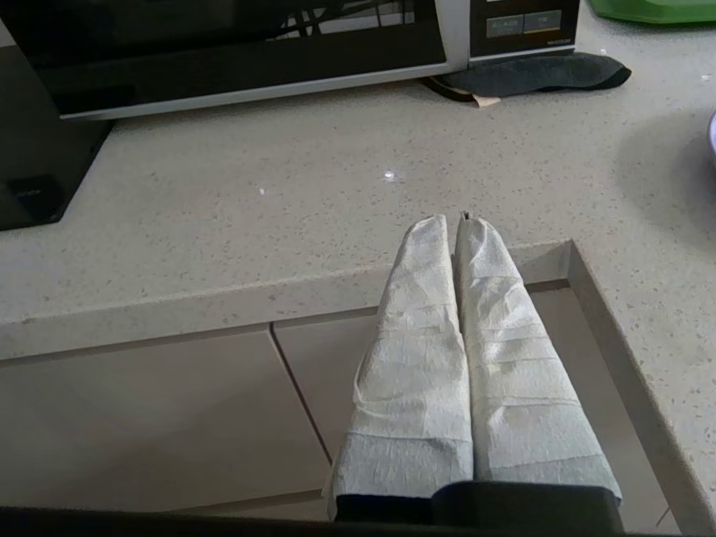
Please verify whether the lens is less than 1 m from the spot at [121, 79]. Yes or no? Yes.
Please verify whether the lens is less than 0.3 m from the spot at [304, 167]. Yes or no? No.
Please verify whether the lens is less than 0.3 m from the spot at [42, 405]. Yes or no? No.
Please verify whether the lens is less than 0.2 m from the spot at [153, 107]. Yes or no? No.
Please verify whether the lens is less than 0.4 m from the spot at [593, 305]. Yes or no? Yes.
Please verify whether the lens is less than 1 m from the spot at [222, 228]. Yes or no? Yes.
